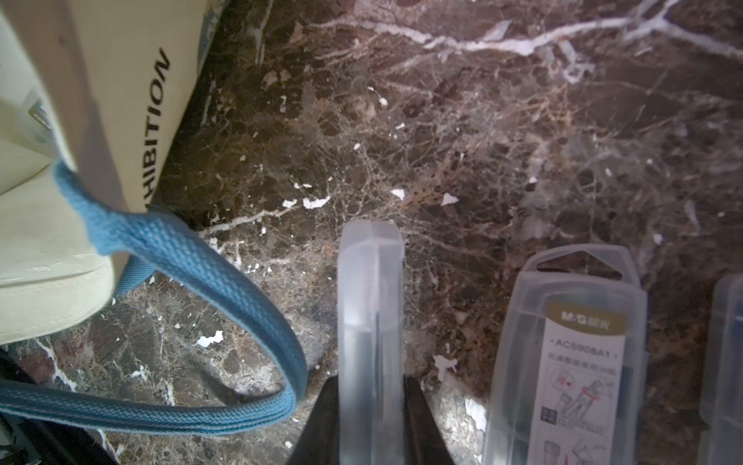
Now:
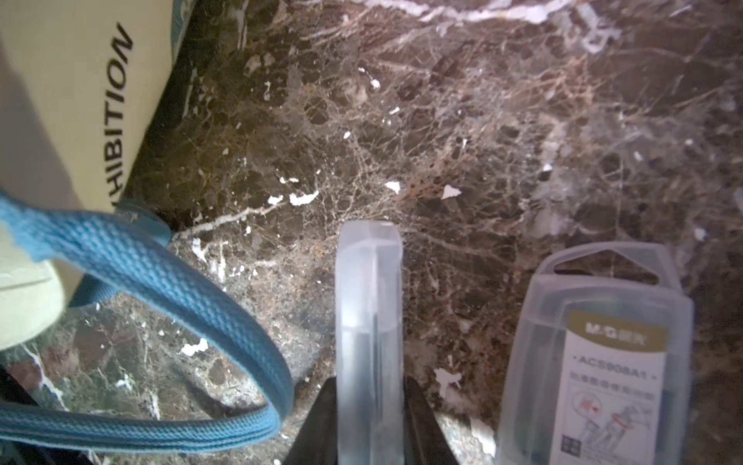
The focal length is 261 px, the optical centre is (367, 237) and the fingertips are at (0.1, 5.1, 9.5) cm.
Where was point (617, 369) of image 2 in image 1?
[586, 350]
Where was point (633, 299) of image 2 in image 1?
[600, 291]
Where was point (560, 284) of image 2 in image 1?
[541, 279]
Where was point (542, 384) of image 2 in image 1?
[525, 364]
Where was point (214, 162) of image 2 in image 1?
[231, 168]
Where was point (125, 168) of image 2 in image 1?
[157, 174]
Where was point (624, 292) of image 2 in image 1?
[592, 286]
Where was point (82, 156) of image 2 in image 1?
[127, 164]
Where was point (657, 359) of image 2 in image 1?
[618, 340]
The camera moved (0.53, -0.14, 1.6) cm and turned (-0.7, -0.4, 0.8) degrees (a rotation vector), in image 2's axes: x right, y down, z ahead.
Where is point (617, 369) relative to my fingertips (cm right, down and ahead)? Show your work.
Same point in image 1: (586, 350)
Lens distortion: small
With the camera's turn undone = (586, 350) rotated by (0.7, 0.4, -0.8) degrees = (590, 344)
Parallax in x = 590 − 617 = -27 px
Pixels from centre = 590 − 367 = 223 px
Depth = (focal length × move right − pixels from centre × move ahead) ÷ parallax = (261 × 0.53 − 223 × 1.6) ÷ (-27) = (138.33 − 356.8) ÷ (-27) = -218.47 ÷ (-27) = 8.1 cm
Right of the camera ≈ 7.8 cm
Down from the camera ≈ 3.8 cm
From the fingertips = (right, down, depth) − fingertips = (7.8, 3.8, 8.1) − (0.1, 5.1, 9.5) = (7.7, -1.3, -1.4) cm
Between the fingers? no
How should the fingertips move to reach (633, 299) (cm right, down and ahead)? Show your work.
Same point in image 1: (600, 291)
Lens distortion: small
With the camera's turn undone = (600, 291) rotated by (0.7, 0.4, -0.8) degrees = (603, 285)
Parallax in x = 603 − 633 = -30 px
Pixels from centre = 603 − 367 = 236 px
Depth = (focal length × move right − pixels from centre × move ahead) ÷ parallax = (261 × 0.53 − 236 × 1.6) ÷ (-30) = (138.33 − 377.6) ÷ (-30) = -239.27 ÷ (-30) = 8.0 cm
Right of the camera = (x − centre x) × depth ÷ focal length = (633 − 367) × 8.0 ÷ 261 = 8.2 cm
Down from the camera = (y − centre y) × depth ÷ focal length = (299 − 237) × 8.0 ÷ 261 = 1.9 cm
From the fingertips = (right, down, depth) − fingertips = (8.2, 1.9, 8.0) − (0.1, 5.1, 9.5) = (8.1, -3.2, -1.5) cm
Between the fingers? no
